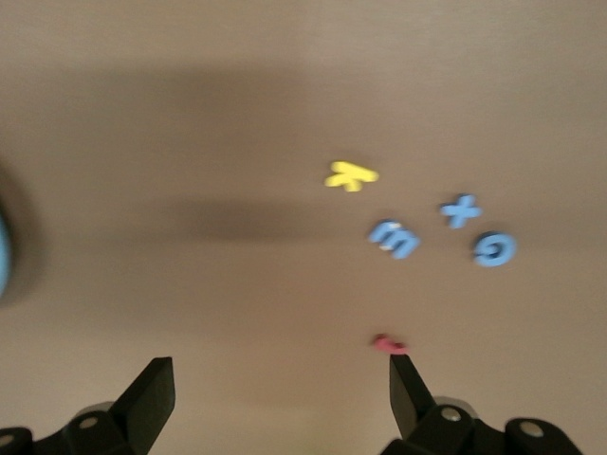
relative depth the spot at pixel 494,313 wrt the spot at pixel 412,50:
94 millimetres
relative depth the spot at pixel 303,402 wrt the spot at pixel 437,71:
149 millimetres
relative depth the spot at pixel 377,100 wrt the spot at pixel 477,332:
-89 millimetres
